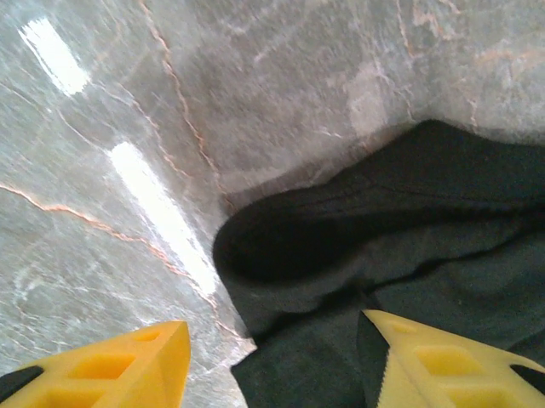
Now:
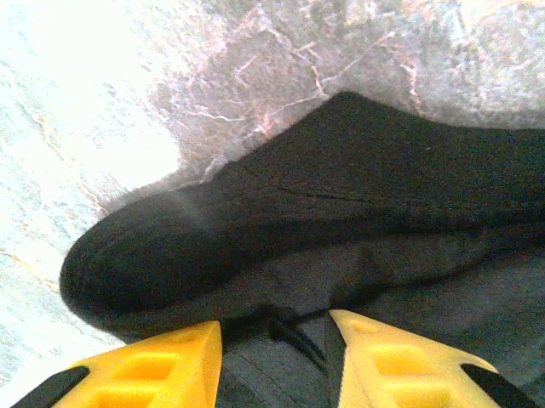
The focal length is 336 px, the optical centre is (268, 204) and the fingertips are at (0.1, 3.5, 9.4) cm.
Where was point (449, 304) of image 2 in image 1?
[489, 272]
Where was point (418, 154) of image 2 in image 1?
[479, 163]
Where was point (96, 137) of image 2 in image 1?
[239, 149]
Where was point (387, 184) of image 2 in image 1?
[455, 185]
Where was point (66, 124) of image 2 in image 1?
[219, 139]
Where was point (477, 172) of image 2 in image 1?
[515, 175]
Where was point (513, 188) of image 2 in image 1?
[537, 186]
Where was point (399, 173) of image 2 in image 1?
[464, 177]
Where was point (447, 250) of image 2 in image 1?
[490, 231]
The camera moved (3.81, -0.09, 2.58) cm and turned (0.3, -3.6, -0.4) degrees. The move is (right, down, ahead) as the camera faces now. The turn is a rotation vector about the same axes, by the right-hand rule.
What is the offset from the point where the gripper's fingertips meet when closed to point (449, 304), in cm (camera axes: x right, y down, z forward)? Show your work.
In image 1: (489, 272)
Lens distortion: small
With the camera's turn undone = (489, 272) rotated by (-0.3, 3.6, 0.4) degrees = (520, 279)
Shift in x = 520 - 449 = 71 px
Pixels from centre = 520 - 268 = 252 px
Depth = (focal length * move right - pixels from centre * move ahead) / shift = (336 * 3.81 - 252 * 2.58) / 71 = (1280.16 - 650.16) / 71 = 630 / 71 = 8.9 cm
Right of the camera = (x - centre x) * depth / focal length = (449 - 268) * 8.9 / 336 = 4.8 cm
Down from the camera = (y - centre y) * depth / focal length = (304 - 204) * 8.9 / 336 = 2.6 cm
Offset = (right, down, depth) - fingertips = (4.8, 2.6, 8.9) - (0.1, 3.5, 9.4) = (4.7, -0.9, -0.5) cm
Between the fingers? maybe
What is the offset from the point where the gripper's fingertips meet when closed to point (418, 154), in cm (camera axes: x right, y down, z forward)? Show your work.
In image 1: (479, 163)
Lens distortion: small
With the camera's turn undone = (479, 163) rotated by (-0.3, 3.6, 0.4) degrees = (510, 165)
Shift in x = 510 - 418 = 92 px
Pixels from centre = 510 - 268 = 242 px
Depth = (focal length * move right - pixels from centre * move ahead) / shift = (336 * 3.81 - 242 * 2.58) / 92 = (1280.16 - 624.36) / 92 = 655.8 / 92 = 7.1 cm
Right of the camera = (x - centre x) * depth / focal length = (418 - 268) * 7.1 / 336 = 3.2 cm
Down from the camera = (y - centre y) * depth / focal length = (154 - 204) * 7.1 / 336 = -1.1 cm
Offset = (right, down, depth) - fingertips = (3.2, -1.1, 7.1) - (0.1, 3.5, 9.4) = (3.1, -4.6, -2.3) cm
Between the fingers? no
